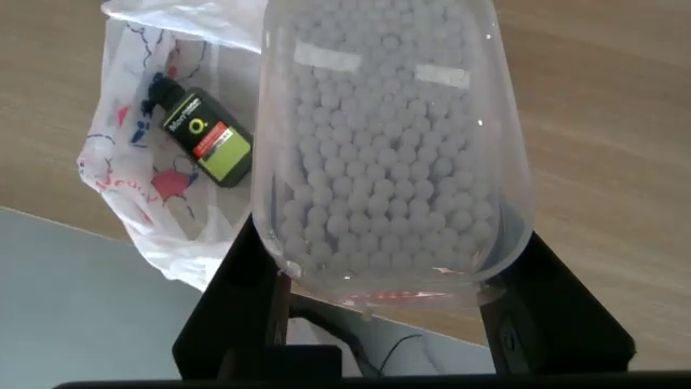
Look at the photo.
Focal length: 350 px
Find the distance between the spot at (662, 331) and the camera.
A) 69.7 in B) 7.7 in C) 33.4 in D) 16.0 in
D) 16.0 in
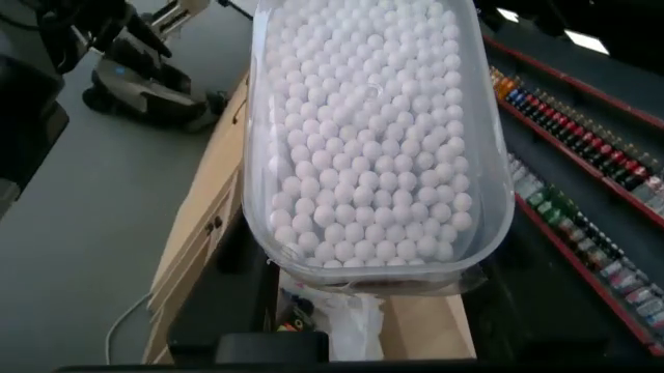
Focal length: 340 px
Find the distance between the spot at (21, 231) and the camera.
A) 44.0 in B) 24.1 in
A) 44.0 in
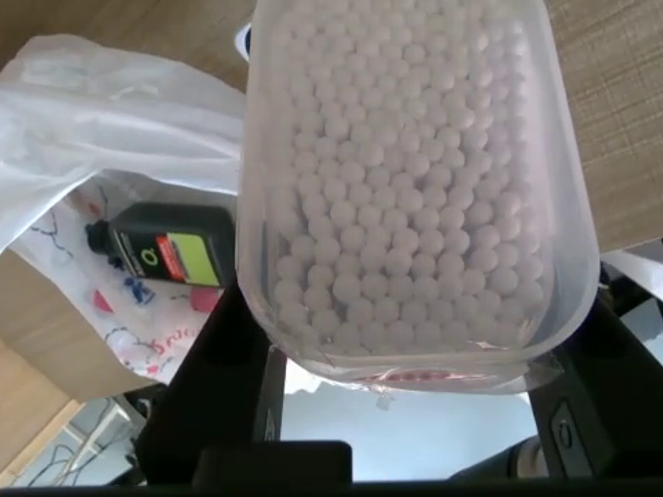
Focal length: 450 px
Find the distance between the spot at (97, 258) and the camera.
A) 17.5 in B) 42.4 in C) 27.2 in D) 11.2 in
A) 17.5 in
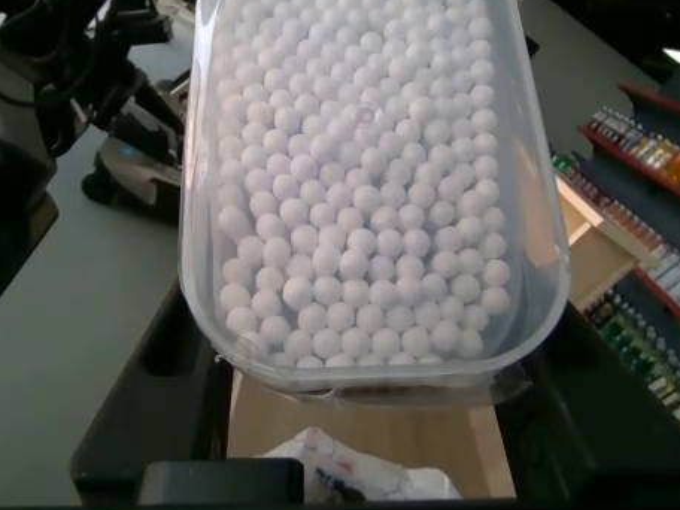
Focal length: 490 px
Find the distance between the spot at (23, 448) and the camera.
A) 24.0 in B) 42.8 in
B) 42.8 in
